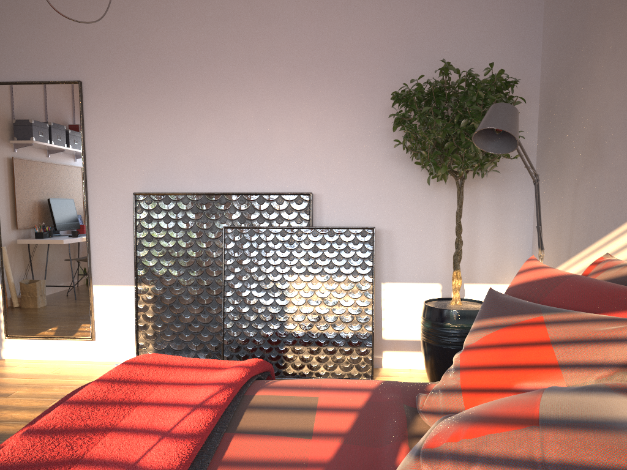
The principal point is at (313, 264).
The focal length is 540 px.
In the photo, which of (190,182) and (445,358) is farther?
(190,182)

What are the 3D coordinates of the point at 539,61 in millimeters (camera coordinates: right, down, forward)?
(1477, -1328, 3540)

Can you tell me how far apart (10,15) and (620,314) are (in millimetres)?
4172

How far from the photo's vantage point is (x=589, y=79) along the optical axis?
2802mm

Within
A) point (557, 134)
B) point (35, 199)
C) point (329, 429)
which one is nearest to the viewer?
point (329, 429)

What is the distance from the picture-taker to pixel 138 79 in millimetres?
3757

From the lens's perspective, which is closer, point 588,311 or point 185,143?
point 588,311

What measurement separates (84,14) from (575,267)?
3.56 m

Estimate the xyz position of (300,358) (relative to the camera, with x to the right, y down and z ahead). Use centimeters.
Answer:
(-8, 63, 363)

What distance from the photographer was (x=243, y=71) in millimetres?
3695

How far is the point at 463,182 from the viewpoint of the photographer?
10.8 ft

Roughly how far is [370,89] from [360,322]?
157cm

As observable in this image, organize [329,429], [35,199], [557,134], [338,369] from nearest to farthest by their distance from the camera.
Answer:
1. [329,429]
2. [557,134]
3. [338,369]
4. [35,199]

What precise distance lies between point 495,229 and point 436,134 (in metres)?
1.00

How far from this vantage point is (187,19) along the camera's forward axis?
3.68m

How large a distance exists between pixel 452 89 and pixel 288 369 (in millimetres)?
2095

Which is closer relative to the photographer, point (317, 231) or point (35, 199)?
point (317, 231)

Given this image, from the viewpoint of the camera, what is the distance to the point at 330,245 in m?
3.62

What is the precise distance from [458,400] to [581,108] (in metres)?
2.08

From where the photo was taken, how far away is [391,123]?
366cm

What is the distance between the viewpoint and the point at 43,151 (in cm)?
386

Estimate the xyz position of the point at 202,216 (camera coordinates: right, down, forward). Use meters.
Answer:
(-0.76, -0.33, 3.75)

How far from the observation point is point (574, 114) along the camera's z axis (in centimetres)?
299
